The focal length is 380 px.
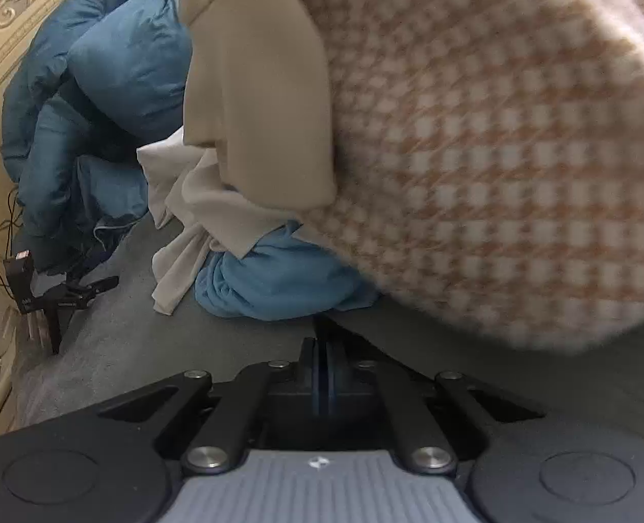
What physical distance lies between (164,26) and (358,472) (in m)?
0.60

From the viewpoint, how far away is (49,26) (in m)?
0.48

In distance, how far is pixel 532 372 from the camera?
0.507ft

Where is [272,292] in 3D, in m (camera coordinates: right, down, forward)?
(-0.030, 0.018, 0.223)

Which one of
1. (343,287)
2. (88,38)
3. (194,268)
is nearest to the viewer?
(343,287)

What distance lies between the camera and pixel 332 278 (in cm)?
20.5

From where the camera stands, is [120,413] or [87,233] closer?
[120,413]

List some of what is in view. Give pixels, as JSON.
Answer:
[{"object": "checked cloth", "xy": [515, 145]}]

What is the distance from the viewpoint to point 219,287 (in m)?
0.26

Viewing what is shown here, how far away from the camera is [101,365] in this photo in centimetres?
33.7

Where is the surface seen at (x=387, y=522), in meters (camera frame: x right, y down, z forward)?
(0.010, 0.039, 0.046)

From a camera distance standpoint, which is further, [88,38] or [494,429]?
[88,38]

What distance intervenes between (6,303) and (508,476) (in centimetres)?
111.2

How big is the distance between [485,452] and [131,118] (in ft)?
1.90

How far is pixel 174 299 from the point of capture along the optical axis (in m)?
0.31

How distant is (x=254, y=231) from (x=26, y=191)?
0.52 m

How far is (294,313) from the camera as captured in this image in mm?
220

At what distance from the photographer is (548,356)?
15.4 cm
